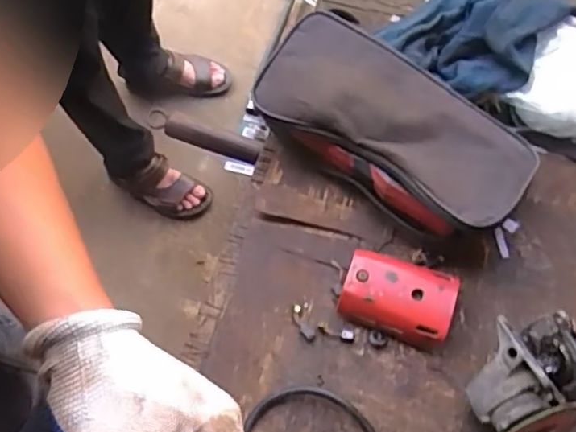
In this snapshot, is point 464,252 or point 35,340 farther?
point 464,252

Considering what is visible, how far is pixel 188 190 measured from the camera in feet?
4.512

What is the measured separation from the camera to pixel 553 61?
0.516m

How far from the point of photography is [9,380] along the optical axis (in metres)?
0.469

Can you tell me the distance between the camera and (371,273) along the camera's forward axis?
1.558 ft

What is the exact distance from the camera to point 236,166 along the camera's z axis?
1442mm

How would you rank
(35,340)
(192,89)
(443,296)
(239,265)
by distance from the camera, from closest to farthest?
(35,340) < (443,296) < (239,265) < (192,89)

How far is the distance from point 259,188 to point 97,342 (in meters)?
0.275

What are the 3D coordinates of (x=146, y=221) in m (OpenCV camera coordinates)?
(-0.321, 0.013, 1.362)

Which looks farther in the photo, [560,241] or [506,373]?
[560,241]

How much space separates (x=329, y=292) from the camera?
1.627ft

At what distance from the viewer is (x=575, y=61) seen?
510 millimetres

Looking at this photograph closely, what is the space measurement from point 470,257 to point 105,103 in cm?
91.5

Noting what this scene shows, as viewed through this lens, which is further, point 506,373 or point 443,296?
point 443,296

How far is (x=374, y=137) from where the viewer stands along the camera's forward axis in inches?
19.17

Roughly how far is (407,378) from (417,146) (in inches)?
7.19

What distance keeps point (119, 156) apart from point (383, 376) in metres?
0.966

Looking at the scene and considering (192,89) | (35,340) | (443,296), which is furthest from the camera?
(192,89)

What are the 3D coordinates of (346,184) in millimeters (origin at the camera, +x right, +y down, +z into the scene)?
(51, -28, 528)

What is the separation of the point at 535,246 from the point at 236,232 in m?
0.254

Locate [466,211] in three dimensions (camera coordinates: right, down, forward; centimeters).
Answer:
(13.0, -0.4, 44.3)

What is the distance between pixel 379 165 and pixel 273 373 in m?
0.185

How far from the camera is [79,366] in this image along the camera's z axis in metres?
0.280
